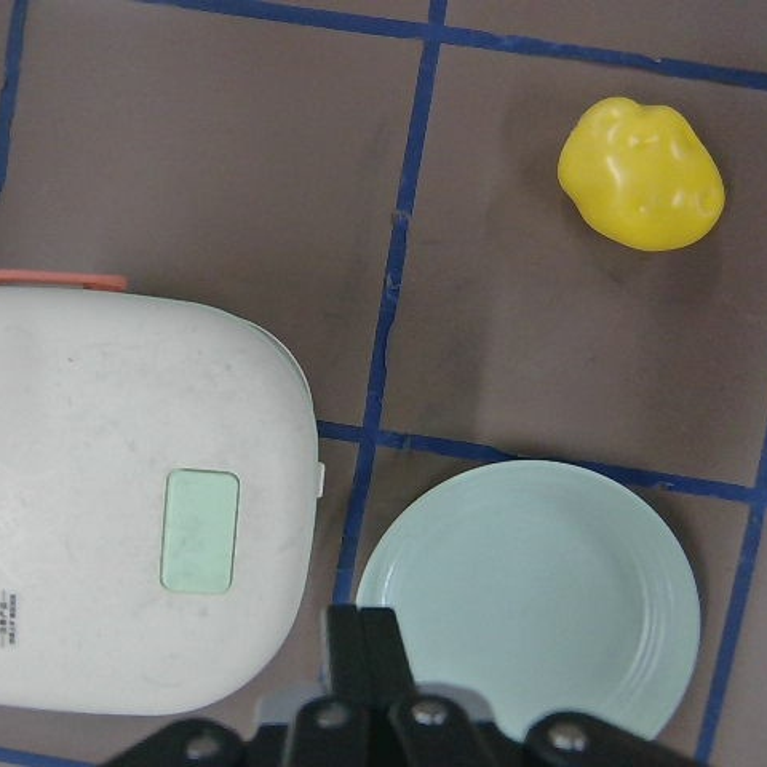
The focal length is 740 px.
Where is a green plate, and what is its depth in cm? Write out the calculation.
Pixel: (540, 590)
Edge pixels: (404, 514), (687, 684)
Span in pixels = sqrt((687 - 404)^2 + (684 - 514)^2) = 330 px
True span: about 19.5 cm
Depth = focal length * true span / span in pixels = 740 * 19.5 / 330 = 43.7 cm
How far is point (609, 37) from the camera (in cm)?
42.5
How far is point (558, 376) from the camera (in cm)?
43.9
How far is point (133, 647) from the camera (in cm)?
26.7
